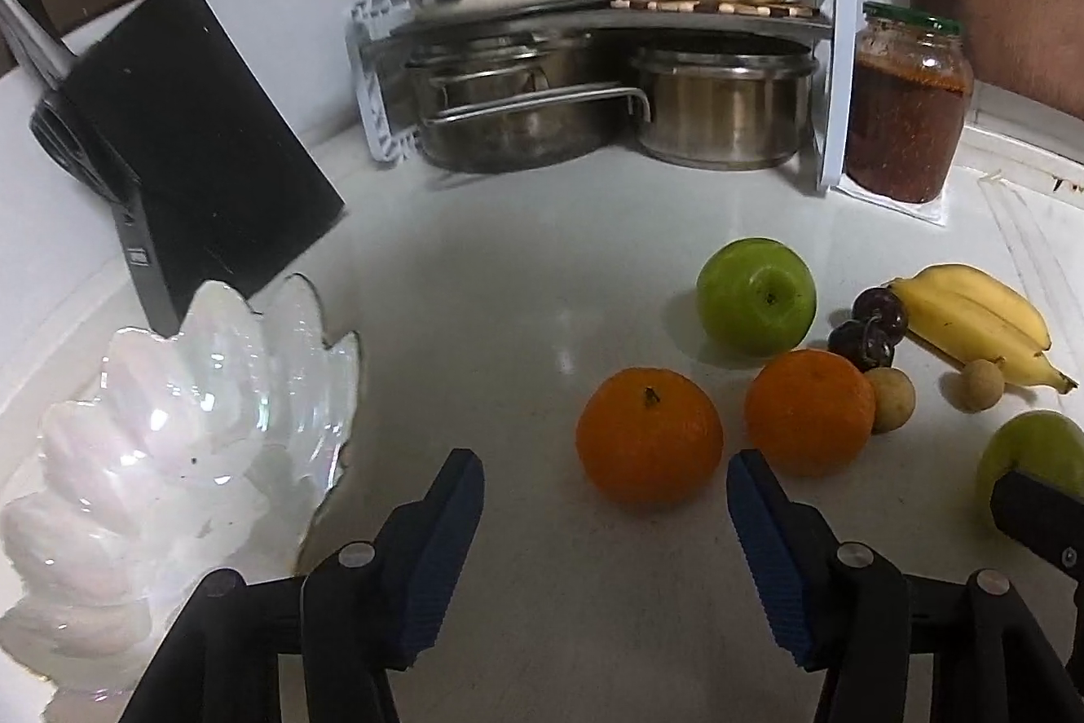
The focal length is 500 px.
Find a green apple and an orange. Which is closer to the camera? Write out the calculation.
Green apple: at (757, 301), depth ≈ 18.5 cm
Orange: at (649, 437), depth ≈ 14.3 cm
Compare the depths: 14.3 < 18.5
Closer to the camera: orange
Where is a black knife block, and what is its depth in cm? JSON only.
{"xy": [213, 190], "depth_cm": 23.4}
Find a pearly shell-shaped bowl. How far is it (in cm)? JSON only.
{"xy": [200, 459], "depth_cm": 16.8}
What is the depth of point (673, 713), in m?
0.11
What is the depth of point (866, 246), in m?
0.28
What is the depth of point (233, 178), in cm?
24.6
